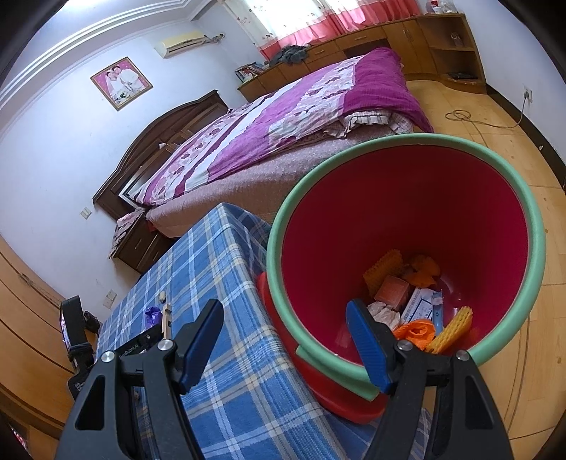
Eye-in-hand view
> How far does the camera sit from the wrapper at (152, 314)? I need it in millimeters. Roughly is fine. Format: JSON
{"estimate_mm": 280}
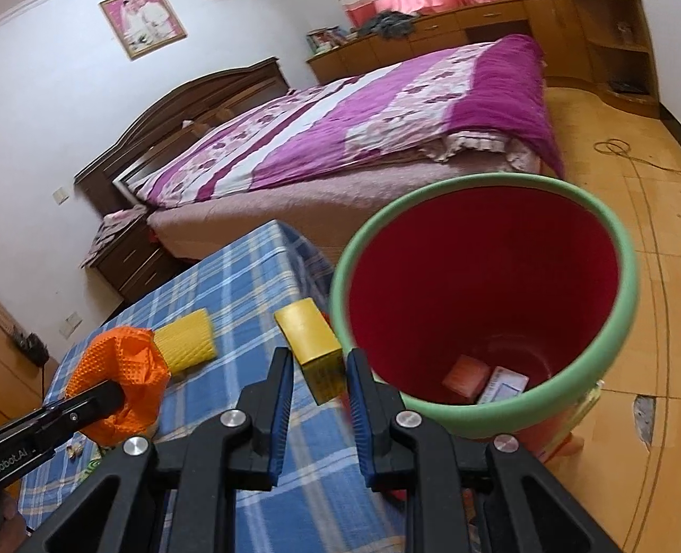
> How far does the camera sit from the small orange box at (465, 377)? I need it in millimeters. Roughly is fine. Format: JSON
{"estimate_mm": 371}
